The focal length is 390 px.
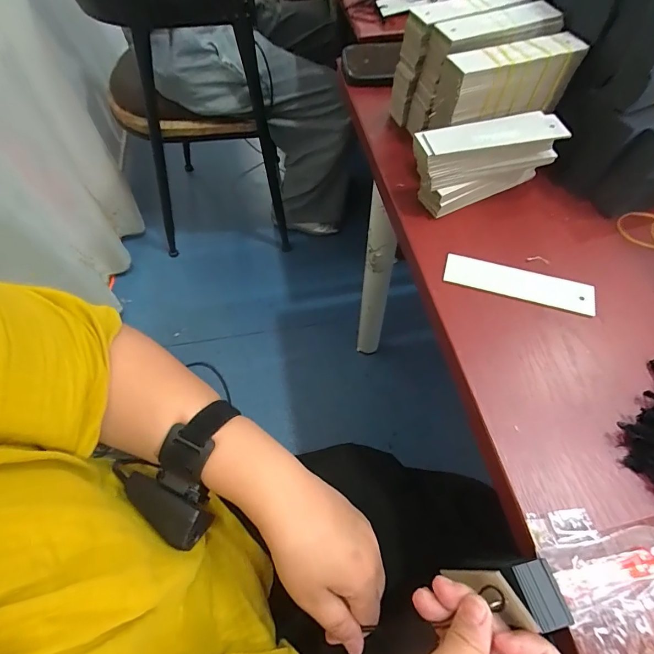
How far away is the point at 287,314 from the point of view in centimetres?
125.6

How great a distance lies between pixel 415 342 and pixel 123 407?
0.967 metres

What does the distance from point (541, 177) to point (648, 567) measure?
13.90 inches

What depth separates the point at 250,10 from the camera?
0.779 metres

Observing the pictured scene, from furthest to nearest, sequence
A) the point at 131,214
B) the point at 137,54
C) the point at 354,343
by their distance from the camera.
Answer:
the point at 131,214, the point at 354,343, the point at 137,54

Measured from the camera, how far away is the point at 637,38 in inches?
12.90

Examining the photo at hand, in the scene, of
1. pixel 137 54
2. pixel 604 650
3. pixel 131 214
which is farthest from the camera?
pixel 131 214

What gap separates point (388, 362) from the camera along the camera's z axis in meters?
1.150

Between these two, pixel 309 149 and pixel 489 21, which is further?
pixel 309 149

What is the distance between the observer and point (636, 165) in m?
0.348

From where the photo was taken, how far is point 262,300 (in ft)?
4.160

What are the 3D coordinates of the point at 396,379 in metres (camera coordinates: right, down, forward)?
(0.201, 0.151, 1.119)

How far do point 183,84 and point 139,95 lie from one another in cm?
14.9

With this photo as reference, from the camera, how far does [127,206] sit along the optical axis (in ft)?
4.459

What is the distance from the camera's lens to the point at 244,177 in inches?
62.60

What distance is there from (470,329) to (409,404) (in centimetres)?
78.8

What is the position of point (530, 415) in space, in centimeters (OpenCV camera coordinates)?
(15.0, 6.5, 28.4)

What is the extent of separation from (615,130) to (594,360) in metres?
0.214

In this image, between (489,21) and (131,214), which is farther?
(131,214)

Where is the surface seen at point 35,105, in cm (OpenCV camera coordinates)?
(-76.6, -58.1, 101.7)

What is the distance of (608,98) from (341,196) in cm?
99.2

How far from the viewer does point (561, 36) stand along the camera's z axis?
359 millimetres

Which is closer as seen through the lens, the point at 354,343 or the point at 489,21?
the point at 489,21
